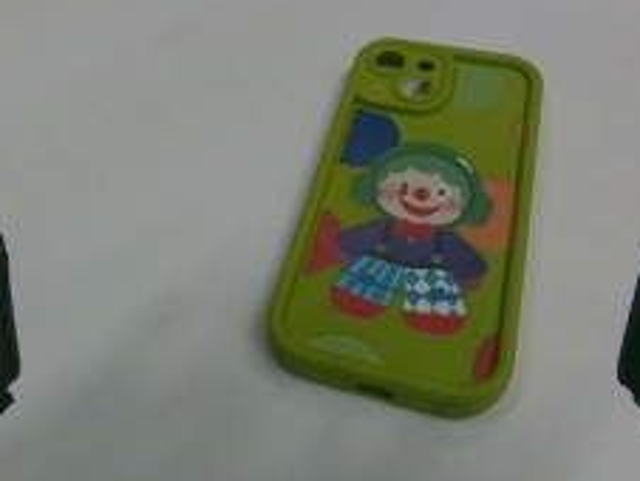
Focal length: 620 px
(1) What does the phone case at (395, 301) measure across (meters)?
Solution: 0.074 meters.
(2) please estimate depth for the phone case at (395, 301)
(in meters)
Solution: 0.195 meters.
